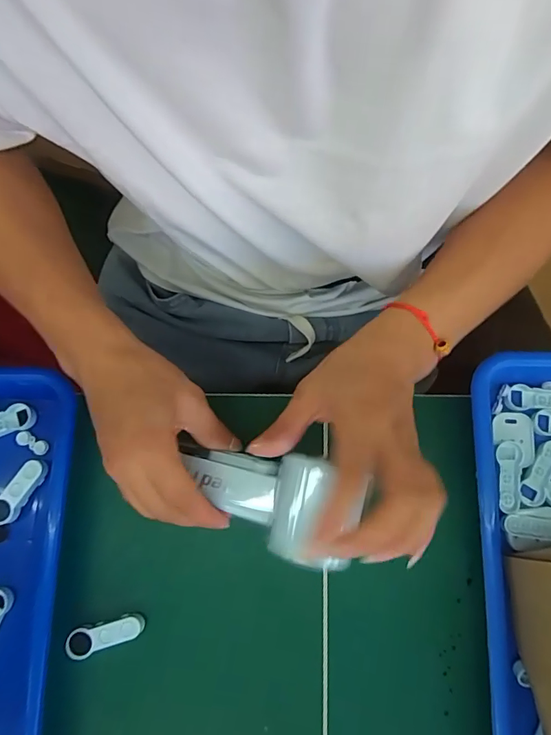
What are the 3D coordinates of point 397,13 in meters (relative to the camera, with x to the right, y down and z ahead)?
(0.045, -0.128, 0.167)

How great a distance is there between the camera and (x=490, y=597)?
27.7 centimetres

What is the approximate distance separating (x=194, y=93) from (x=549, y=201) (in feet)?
0.720

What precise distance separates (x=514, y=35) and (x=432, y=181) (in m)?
0.061

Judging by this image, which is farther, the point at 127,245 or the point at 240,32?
the point at 127,245

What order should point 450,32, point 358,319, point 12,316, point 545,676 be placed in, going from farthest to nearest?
point 12,316 > point 358,319 > point 545,676 > point 450,32

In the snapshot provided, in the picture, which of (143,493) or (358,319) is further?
(358,319)

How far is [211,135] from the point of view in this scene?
23.0cm

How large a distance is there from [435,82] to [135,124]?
0.137 metres

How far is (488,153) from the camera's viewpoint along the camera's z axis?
8.51 inches

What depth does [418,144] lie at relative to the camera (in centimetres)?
20.4

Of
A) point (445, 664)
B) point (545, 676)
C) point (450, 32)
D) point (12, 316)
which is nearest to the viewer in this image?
point (450, 32)

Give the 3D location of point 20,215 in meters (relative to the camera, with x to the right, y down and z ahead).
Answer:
(-0.161, -0.095, 0.295)

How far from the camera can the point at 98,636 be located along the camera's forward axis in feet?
0.978

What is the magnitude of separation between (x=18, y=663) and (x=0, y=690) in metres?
0.020

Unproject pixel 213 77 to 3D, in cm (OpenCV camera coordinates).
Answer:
(-2.7, -12.7, 20.5)

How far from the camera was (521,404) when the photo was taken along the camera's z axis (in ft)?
1.085

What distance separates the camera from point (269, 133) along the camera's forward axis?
22.5 centimetres

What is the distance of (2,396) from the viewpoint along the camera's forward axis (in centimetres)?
34.1

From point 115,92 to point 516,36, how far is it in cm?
16.6

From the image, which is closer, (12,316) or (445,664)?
(445,664)

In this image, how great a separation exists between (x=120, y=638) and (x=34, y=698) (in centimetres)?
5.5

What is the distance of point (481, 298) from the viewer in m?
0.287
